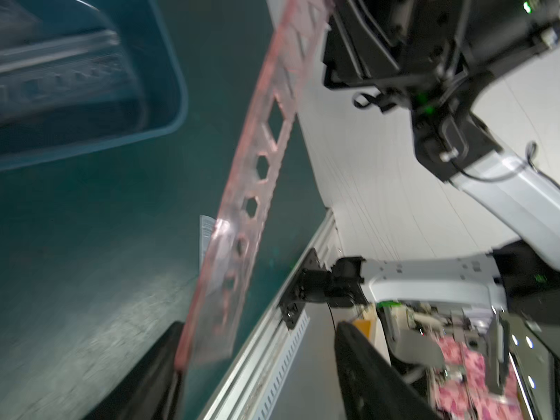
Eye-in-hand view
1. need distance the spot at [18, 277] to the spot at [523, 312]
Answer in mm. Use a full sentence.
The Euclidean distance from the spot at [18, 277] to the spot at [523, 312] measures 591 mm.
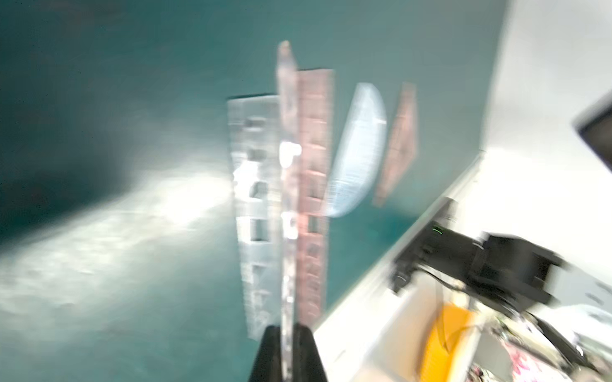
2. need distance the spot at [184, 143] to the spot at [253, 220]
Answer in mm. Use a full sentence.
The Euclidean distance from the spot at [184, 143] to the spot at [253, 220] measures 65 mm.
